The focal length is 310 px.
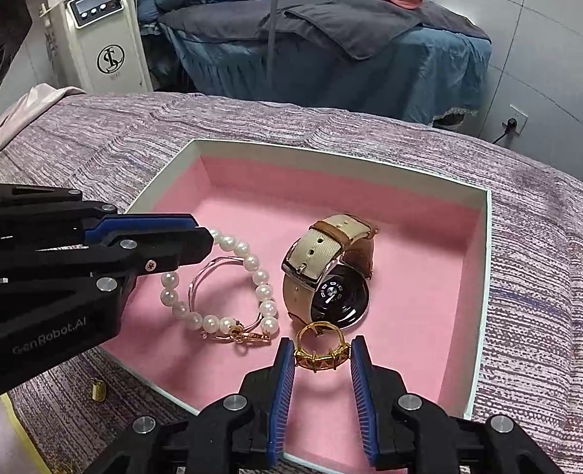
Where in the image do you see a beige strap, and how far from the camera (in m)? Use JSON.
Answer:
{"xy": [314, 251], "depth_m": 0.117}

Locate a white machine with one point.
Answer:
(97, 17)

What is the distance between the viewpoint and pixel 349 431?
0.388 feet

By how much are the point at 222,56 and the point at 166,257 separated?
3.607 feet

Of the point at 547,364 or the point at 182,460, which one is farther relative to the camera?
the point at 547,364

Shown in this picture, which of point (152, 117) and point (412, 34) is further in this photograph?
point (412, 34)

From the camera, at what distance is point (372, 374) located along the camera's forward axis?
0.086 metres

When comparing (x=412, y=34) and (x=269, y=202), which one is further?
(x=412, y=34)

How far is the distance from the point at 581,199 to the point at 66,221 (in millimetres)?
381

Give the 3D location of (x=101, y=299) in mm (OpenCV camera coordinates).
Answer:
(-57, 17, 76)

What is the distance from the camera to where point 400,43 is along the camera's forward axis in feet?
1.767

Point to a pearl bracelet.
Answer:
(246, 256)

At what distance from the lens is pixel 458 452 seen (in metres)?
0.053

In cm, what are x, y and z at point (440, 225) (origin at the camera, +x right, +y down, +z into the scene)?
(8.8, -0.8, 16.6)

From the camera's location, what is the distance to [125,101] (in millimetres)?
410

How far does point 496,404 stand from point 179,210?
0.230 metres

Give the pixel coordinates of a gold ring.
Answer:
(318,353)

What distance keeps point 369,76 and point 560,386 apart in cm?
69.1

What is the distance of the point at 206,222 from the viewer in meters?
0.217

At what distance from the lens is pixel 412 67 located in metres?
0.579

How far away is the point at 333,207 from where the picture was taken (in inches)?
7.77
